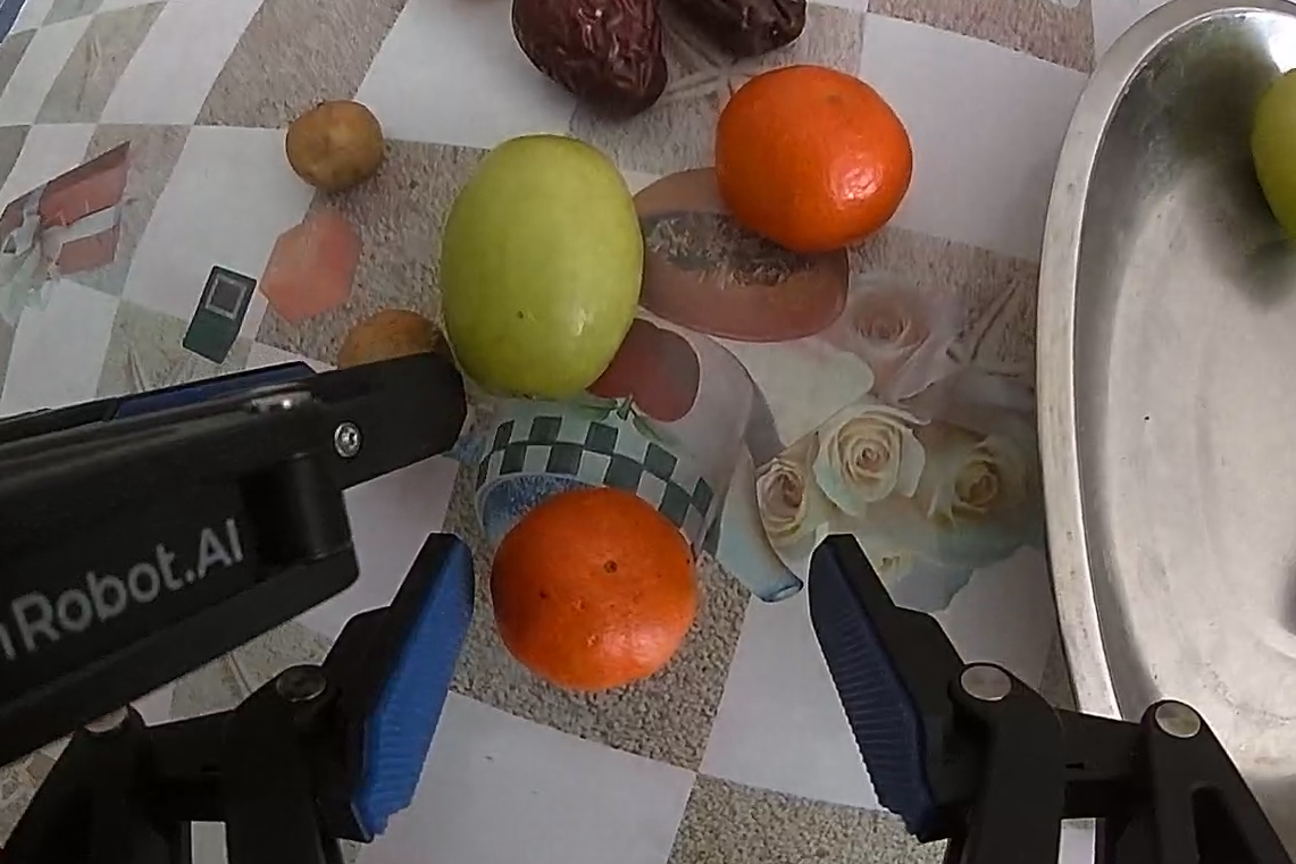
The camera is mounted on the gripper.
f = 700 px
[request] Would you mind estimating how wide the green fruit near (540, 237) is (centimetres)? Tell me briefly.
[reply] Something like 3.8cm.
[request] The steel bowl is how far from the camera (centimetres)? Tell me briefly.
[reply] The steel bowl sits about 12.3cm away.
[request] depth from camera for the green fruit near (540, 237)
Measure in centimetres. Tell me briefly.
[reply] 12.1cm, roughly.
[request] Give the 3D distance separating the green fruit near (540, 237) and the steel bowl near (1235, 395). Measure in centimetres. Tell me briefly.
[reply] approx 16.5cm
